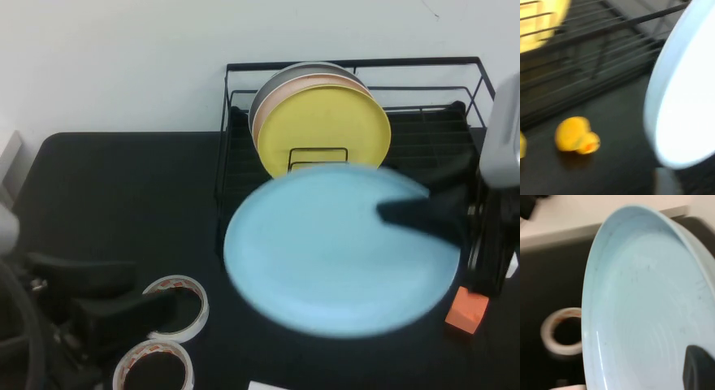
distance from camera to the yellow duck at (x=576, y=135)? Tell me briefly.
That's 43.2 cm.

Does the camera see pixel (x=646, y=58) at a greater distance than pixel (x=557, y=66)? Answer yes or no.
yes

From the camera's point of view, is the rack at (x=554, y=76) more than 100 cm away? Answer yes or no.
no

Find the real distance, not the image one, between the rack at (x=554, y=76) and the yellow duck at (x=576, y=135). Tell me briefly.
About 13.2 cm.

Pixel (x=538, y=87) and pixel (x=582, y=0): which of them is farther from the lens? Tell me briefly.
Looks like pixel (x=582, y=0).

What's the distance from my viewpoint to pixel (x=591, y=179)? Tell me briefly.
Its depth is about 43.1 cm.

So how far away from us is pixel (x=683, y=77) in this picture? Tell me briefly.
That's 25.4 cm.

